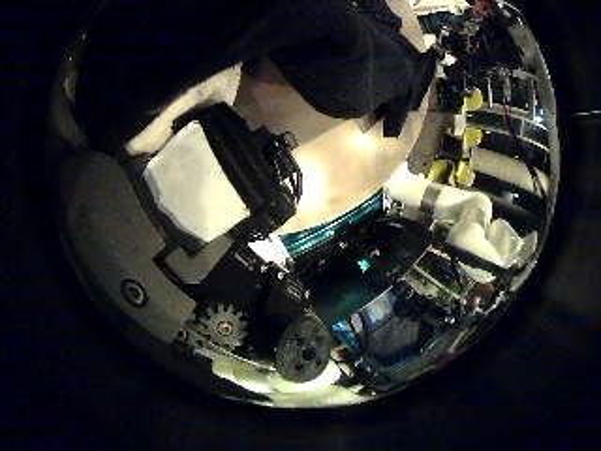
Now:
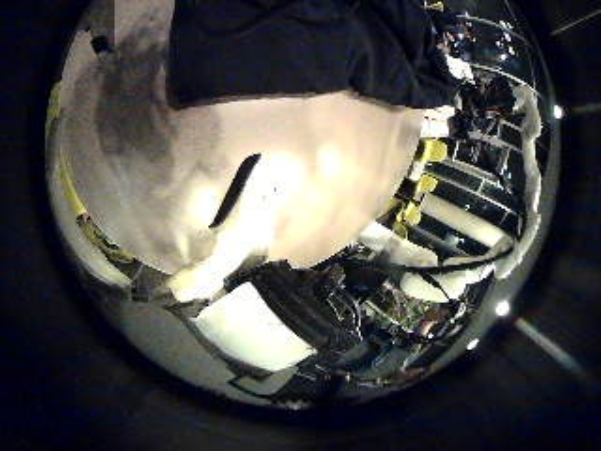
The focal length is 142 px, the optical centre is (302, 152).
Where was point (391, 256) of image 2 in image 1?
[433, 208]
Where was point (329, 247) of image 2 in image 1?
[336, 193]
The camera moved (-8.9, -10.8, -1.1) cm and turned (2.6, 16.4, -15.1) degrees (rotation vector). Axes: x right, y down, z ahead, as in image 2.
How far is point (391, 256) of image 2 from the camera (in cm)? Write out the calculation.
Match in image 1: (433, 208)
Lens distortion: too large to triangulate
Estimated depth ≈ 34.1 cm
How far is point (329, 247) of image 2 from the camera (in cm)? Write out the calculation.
Match in image 1: (336, 193)
Lens distortion: too large to triangulate
Estimated depth ≈ 26.2 cm
